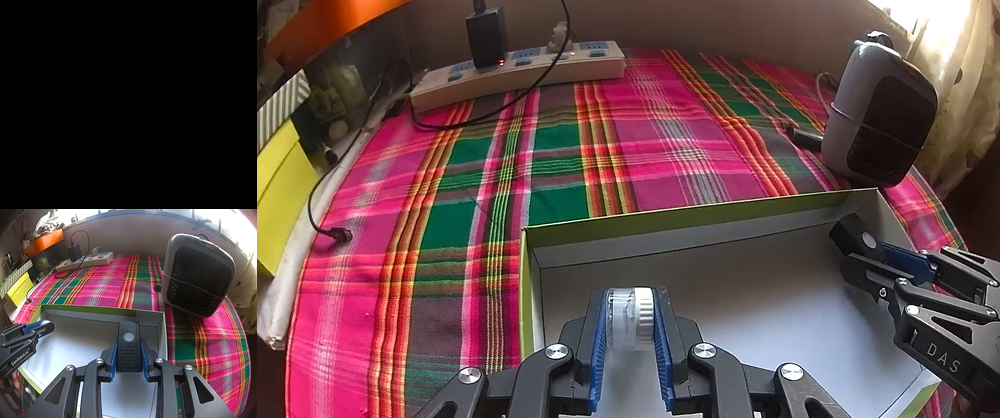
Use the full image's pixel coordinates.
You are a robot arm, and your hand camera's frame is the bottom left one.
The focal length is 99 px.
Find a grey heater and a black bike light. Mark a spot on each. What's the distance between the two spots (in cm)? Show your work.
Grey heater: at (197, 273), depth ~ 9.9 cm
Black bike light: at (129, 345), depth ~ 10.3 cm
Gap in the image plane ~ 12.8 cm
Depth gap = 10.3 - 9.9 = 0.4 cm
Total distance = sqrt(gap in the image plane**2 + depth gap**2) = sqrt(12.8**2 + 0.4**2) = 12.8 cm
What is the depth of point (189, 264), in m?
0.098
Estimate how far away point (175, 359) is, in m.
0.117
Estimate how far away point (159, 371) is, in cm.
6.8
